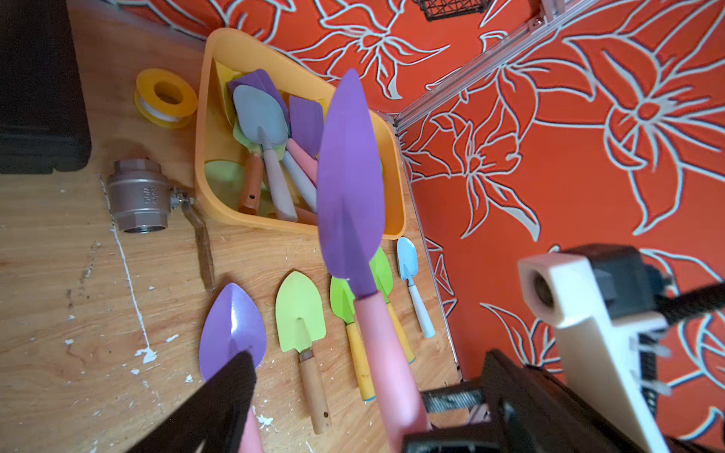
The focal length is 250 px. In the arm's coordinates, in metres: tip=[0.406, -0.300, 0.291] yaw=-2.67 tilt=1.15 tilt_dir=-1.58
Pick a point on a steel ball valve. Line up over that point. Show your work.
Steel ball valve: at (136, 197)
Where the gripper would land: (183, 360)
Offset right in the image ~ -0.084 m
Offset up in the image ~ 0.127 m
Image right, in the arm's axes = (cos(yaw), sin(yaw)) = (cos(-2.67), sin(-2.67)) = (-0.891, -0.454)
Image up, in the arm's axes = (-sin(yaw), cos(yaw)) = (0.454, -0.891)
Move = offset right * image right + offset up * image up = -0.084 * (-0.891, -0.454) + 0.127 * (0.454, -0.891) = (0.133, -0.075) m
Goal = tip + move = (0.406, -0.300) + (0.133, -0.075) = (0.539, -0.375) m
Distance to move = sqrt(0.133**2 + (-0.075)**2) = 0.153 m
Lined up to begin with (within 0.02 m)? 0.153 >= 0.02, so no
